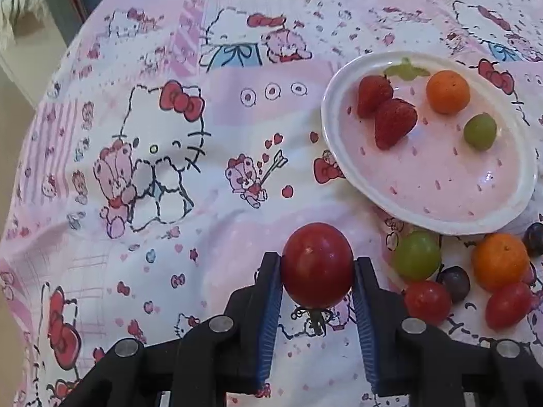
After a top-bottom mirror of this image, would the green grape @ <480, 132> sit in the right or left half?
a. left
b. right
b
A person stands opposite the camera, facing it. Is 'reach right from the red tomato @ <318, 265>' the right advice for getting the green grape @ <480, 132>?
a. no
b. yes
a
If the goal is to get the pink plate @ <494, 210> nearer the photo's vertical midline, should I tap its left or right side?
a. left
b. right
b
